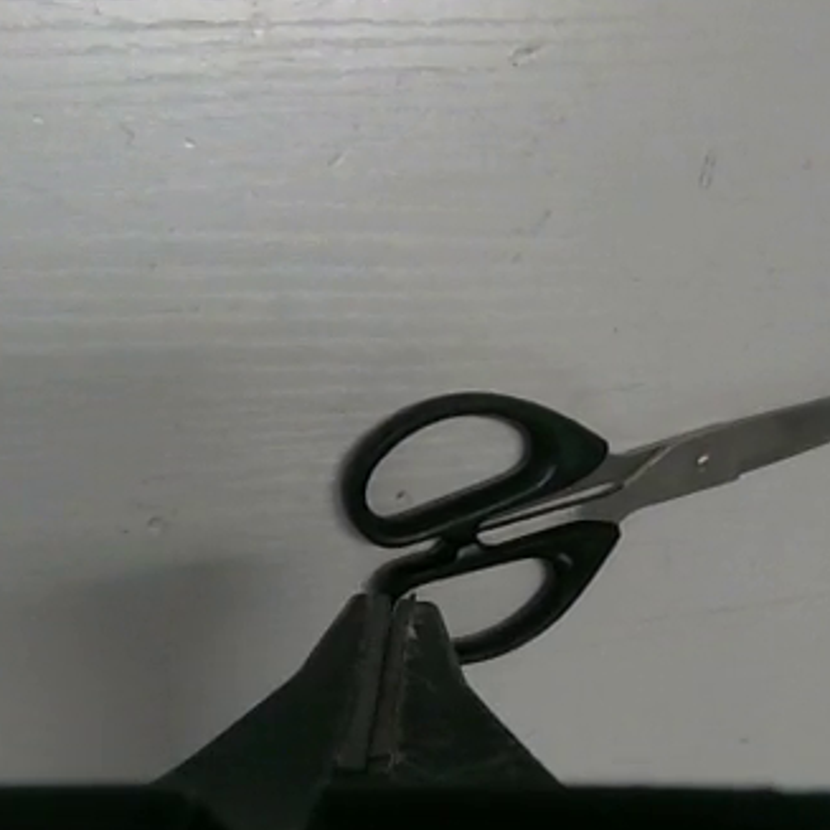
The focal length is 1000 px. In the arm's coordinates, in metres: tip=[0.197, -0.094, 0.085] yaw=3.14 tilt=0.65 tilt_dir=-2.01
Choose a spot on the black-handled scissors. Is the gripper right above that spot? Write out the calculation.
Black-handled scissors: pixel (569, 468)
Spot straight below the gripper: (304, 486)
Error right in the image ≈ 0.061 m
Error up in the image ≈ 0.000 m
Image right, in the arm's axes = (cos(yaw), sin(yaw)) = (cos(3.14), sin(3.14)) = (-1.000, 0.002)
Image up, in the arm's axes = (-sin(yaw), cos(yaw)) = (-0.002, -1.000)
Move = error right · image right + error up · image up = 0.061 · (-1.000, 0.002) + 0.000 · (-0.002, -1.000) = (-0.061, 0.000) m
New position = tip + move = (0.197, -0.094) + (-0.061, 0.000) = (0.136, -0.094) m
Length of the move = √((-0.061)² + 0.000²) = 0.061 m
Lined up (within 0.02 m)? 0.061 ≥ 0.02, so no
